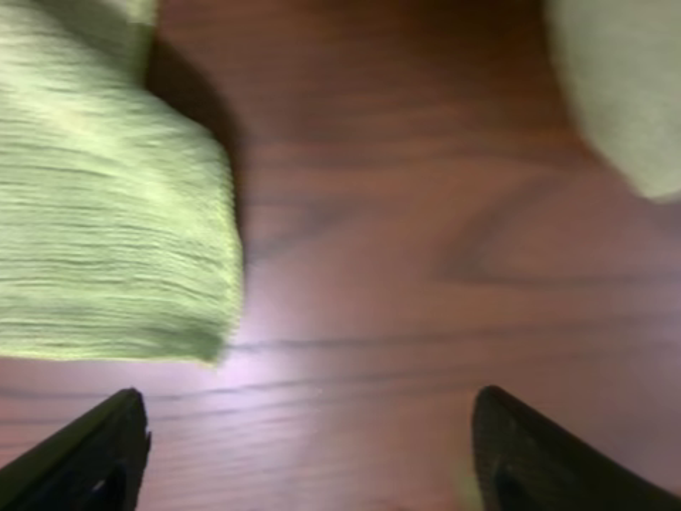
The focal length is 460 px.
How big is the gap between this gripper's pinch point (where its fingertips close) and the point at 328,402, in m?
0.125

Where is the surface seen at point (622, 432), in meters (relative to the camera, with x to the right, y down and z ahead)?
(0.142, 0.090, 0.244)

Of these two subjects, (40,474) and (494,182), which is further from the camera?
(494,182)

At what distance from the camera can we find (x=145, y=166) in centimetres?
16.9

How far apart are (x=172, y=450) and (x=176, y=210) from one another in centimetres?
11.8

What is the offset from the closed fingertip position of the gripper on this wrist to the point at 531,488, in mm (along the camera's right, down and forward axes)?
(38, 3, -19)

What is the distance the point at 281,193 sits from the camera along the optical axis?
7.06 inches

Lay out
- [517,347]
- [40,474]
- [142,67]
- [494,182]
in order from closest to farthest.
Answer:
[40,474]
[142,67]
[494,182]
[517,347]

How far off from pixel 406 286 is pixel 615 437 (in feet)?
0.474

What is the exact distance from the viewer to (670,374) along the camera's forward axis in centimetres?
23.5

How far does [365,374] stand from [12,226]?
16.0 cm

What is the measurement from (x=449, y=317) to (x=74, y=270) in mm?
160

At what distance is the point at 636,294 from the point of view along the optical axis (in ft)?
0.711

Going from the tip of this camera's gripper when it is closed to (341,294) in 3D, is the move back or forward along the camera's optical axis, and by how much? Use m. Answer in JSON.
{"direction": "forward", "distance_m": 0.103}

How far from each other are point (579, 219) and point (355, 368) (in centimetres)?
11.5

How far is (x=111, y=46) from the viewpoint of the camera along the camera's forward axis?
0.154 m

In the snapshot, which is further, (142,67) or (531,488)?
(142,67)

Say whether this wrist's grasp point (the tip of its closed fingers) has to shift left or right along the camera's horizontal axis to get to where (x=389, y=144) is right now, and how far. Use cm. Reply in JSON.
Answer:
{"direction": "right", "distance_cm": 2.6}

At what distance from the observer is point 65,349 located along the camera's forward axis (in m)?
0.186

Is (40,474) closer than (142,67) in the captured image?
Yes

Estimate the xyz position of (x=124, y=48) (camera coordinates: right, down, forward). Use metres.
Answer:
(-0.076, -0.072, 0.154)

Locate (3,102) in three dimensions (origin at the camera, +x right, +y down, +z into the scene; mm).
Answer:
(-121, -55, 154)

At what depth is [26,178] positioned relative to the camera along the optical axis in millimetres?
163

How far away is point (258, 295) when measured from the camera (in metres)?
0.193

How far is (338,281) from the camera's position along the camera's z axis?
195 mm

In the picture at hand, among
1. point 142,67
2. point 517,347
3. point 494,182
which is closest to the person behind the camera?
point 142,67

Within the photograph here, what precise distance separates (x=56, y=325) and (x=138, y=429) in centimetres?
12.3
